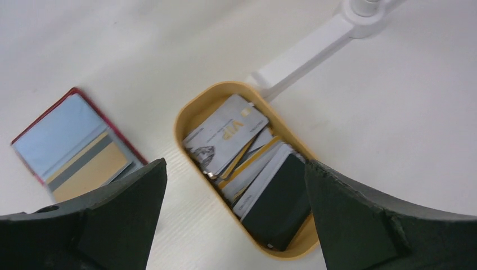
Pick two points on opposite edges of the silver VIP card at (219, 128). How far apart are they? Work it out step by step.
Actual size ≈ 5.3 cm
Edges: (208, 117), (240, 149)
Size in pixels = sqrt((240 - 208)^2 + (149 - 117)^2) = 45 px
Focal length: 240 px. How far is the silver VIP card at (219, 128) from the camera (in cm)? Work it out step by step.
Distance = focal length * actual size / size in pixels = 240 * 5.3 / 45 = 28.3 cm
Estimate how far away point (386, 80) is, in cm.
31.6
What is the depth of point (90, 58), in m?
0.330
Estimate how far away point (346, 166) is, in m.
0.284
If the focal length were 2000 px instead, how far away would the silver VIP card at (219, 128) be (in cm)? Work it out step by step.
Distance = focal length * actual size / size in pixels = 2000 * 5.3 / 45 = 235.6 cm
